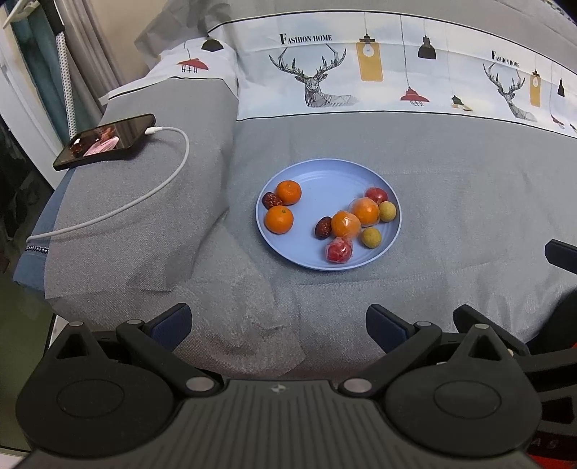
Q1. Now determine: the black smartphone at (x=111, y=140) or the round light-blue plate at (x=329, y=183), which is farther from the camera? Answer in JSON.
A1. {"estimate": "round light-blue plate"}

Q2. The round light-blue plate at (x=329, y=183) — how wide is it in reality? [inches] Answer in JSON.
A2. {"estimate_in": 7.7}

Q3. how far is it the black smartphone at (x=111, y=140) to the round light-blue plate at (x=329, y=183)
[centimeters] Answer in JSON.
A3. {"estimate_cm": 31.2}

